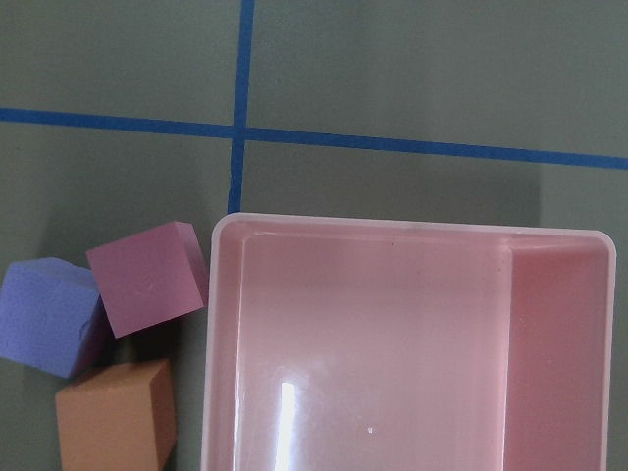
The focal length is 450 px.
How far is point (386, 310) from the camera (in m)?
0.37
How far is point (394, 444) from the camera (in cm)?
37.0
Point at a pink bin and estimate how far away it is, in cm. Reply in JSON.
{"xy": [376, 345], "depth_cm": 36.8}
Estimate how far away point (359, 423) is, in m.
0.37
